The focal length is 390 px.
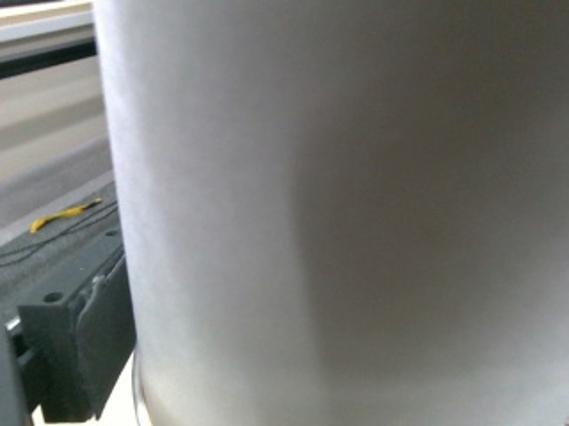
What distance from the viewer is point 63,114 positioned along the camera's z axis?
4.636 feet

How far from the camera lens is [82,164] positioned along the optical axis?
1.83 m

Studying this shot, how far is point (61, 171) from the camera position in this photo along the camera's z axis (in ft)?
5.78

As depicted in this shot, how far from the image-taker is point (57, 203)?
159.5cm

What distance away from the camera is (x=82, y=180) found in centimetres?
173.6

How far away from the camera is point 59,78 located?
1340 mm

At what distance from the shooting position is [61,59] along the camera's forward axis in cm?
92.0

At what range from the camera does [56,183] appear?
169.3 cm
